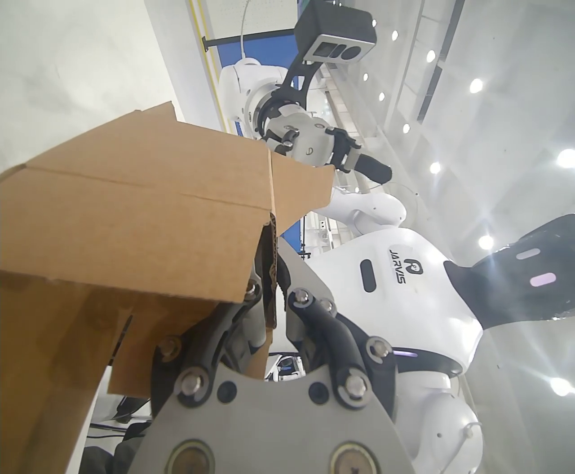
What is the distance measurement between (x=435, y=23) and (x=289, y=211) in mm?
6038

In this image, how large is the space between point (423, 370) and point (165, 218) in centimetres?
45.3

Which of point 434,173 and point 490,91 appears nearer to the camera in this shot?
point 490,91

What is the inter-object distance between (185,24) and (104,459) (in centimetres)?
294.0

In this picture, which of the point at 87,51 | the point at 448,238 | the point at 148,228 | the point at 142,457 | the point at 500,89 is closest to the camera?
the point at 142,457

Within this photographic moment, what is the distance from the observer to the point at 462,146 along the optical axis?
357.1cm

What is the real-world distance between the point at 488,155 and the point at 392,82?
3.00 m

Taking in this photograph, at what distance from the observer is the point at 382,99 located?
5.29m

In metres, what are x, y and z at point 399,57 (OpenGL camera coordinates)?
(2.795, 4.102, -4.517)

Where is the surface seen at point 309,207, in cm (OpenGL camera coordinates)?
(3.0, 2.9, -18.7)

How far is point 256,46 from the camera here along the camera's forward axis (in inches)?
91.15

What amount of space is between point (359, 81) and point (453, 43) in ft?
9.58

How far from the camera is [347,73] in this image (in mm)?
6235

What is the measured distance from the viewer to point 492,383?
3.09 m

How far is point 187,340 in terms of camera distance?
2.94 inches

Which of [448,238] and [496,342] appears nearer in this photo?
[496,342]

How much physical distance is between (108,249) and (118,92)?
470 millimetres

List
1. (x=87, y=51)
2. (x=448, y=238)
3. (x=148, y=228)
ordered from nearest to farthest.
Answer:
(x=148, y=228)
(x=87, y=51)
(x=448, y=238)

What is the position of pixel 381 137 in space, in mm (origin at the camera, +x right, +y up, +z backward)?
(2801, 2707, -5525)

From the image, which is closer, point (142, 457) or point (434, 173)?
point (142, 457)

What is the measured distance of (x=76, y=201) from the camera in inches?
2.59

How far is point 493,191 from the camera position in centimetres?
313.4

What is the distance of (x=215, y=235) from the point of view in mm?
70
